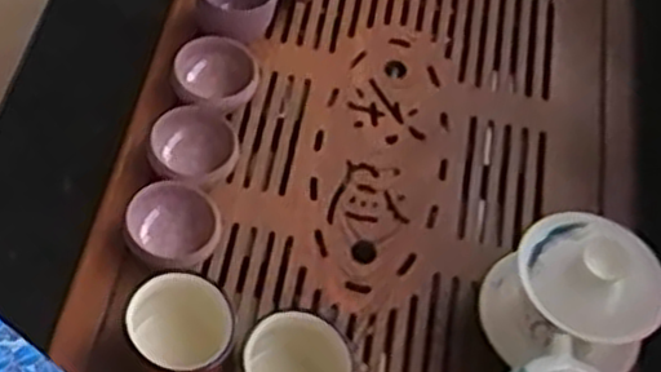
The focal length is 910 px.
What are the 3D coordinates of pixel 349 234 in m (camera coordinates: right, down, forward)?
(0.013, 0.036, 0.678)

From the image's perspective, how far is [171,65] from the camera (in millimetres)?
699

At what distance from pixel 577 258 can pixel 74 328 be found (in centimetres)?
32.9

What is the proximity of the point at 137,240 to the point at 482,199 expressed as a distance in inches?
10.83

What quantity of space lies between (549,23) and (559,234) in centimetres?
26.4

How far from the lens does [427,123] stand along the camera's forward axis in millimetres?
746

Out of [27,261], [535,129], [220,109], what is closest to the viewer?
[27,261]

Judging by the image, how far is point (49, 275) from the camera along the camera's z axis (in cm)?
62.2

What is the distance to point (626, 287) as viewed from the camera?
610 mm

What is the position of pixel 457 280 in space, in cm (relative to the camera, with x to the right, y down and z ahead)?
(8.8, 6.8, 67.1)

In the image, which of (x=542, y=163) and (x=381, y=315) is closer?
(x=381, y=315)

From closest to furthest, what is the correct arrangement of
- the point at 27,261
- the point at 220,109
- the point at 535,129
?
1. the point at 27,261
2. the point at 220,109
3. the point at 535,129

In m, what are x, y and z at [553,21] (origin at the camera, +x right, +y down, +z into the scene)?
(0.186, -0.140, 0.825)

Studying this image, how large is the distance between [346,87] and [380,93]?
2.8cm

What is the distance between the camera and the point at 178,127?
2.225ft

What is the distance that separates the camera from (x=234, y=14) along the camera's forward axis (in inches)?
28.29

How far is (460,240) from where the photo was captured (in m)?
0.694

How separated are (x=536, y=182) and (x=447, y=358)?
0.585 ft

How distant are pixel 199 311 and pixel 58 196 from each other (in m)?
0.164

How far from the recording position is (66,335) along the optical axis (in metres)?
0.602

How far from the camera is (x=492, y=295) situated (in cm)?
65.7

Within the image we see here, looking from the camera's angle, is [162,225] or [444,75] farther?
[444,75]

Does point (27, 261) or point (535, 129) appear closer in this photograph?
point (27, 261)
